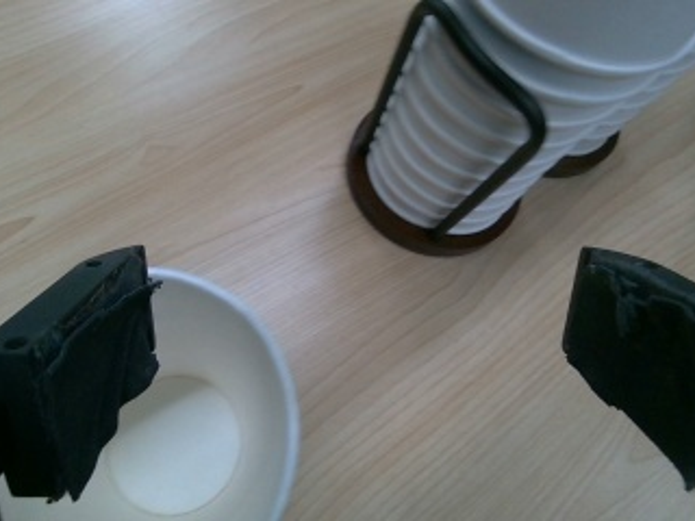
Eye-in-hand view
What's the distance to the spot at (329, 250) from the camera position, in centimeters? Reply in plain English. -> Close to 26.3 cm.
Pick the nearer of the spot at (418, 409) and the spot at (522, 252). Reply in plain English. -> The spot at (418, 409) is nearer the lens.
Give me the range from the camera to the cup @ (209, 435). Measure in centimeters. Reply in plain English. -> The camera is 21.2 cm from the cup @ (209, 435).
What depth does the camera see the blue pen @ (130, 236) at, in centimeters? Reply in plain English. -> I can't answer that: there isn't a blue pen in the photo.
